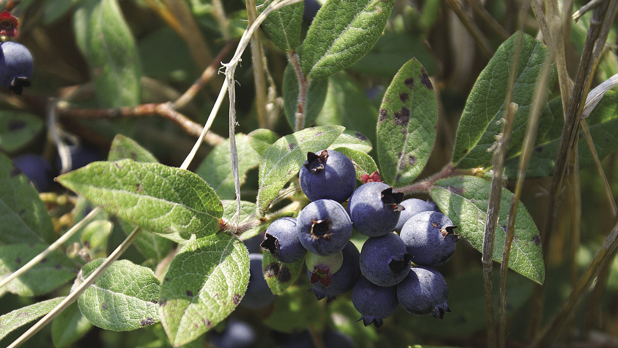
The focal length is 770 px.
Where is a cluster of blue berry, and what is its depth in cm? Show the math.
Pixel: (379, 249)
Opposite edges: (300, 186), (447, 293)
Size in pixels = √((447 - 300)² + (293 - 186)²) = 182 px
True size ≈ 2.9 cm
Distance = focal length × true size / size in pixels = 770 × 2.9 / 182 = 12.3 cm
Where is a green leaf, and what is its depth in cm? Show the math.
Pixel: (150, 196)
Opposite edges: (59, 175), (220, 215)
Size in pixels = √((220 - 59)² + (215 - 175)²) = 166 px
True size ≈ 2.7 cm
Distance = focal length × true size / size in pixels = 770 × 2.7 / 166 = 12.5 cm
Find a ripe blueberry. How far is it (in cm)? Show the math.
Pixel: (341, 275)
Opposite edges: (321, 299), (359, 252)
Size in pixels = √((359 - 321)² + (299 - 252)²) = 60 px
True size ≈ 1.0 cm
Distance = focal length × true size / size in pixels = 770 × 1.0 / 60 = 12.8 cm
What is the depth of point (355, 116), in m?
0.17
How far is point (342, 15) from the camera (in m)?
0.14
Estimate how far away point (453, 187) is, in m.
0.14
